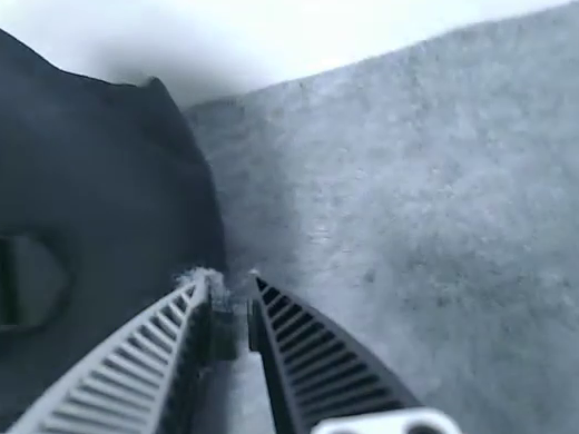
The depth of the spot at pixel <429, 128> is 256 mm.
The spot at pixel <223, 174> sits 295 mm from the camera.
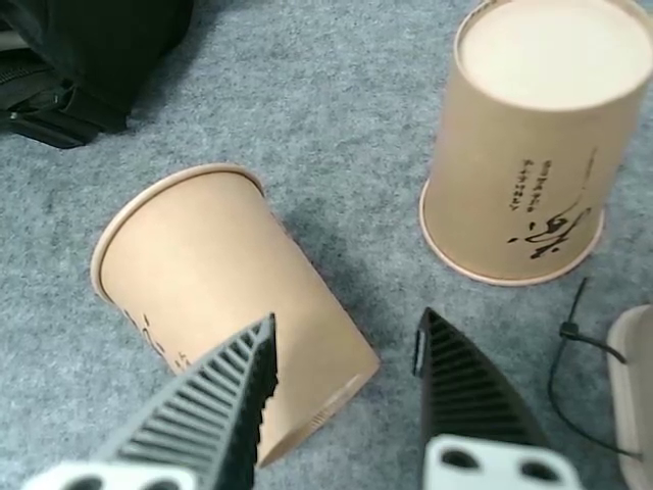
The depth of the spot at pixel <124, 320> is 224 mm.
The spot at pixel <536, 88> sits 126 mm from the camera.
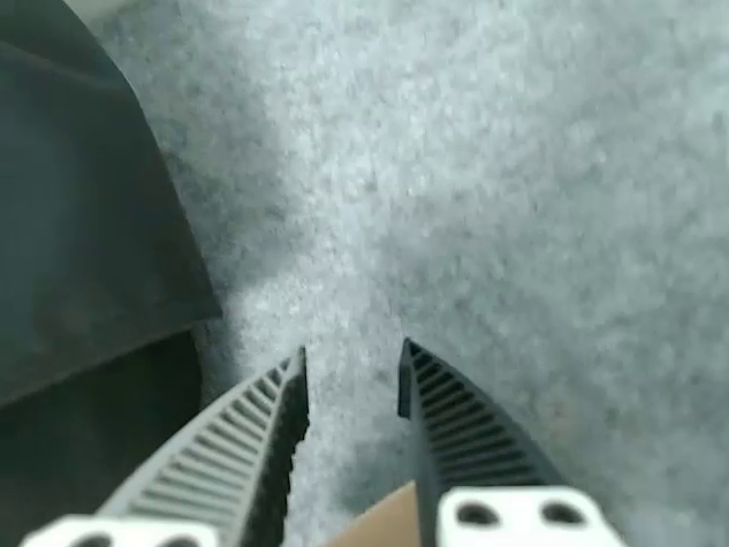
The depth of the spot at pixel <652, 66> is 151 mm.
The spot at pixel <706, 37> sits 146 mm from the camera.
